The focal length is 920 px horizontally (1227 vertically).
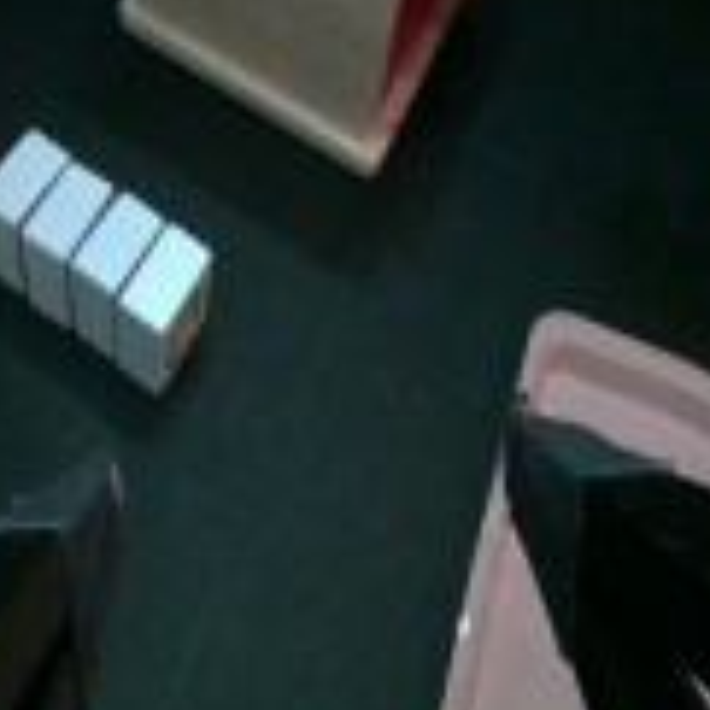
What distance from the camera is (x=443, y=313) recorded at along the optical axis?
446 mm

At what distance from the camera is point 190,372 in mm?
409

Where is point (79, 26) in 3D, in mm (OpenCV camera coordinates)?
(-150, -134, 487)

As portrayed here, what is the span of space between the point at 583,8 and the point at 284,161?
0.21 m

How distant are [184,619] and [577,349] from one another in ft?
0.67

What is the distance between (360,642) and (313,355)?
10.4 cm

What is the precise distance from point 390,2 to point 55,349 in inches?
7.46

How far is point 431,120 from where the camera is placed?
0.50m

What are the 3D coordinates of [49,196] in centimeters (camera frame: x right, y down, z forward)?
(-13.1, -5.1, 38.6)

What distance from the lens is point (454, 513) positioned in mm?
403

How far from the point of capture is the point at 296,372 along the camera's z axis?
1.376 ft

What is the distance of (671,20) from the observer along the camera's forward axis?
568mm

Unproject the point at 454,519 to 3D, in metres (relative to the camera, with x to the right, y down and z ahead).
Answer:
(0.042, 0.053, 0.401)

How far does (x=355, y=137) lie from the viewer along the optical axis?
47.0 centimetres

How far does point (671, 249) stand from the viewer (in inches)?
19.22

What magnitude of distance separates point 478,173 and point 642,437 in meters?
0.13

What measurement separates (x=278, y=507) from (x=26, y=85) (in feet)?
0.72

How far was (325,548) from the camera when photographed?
38.5 cm
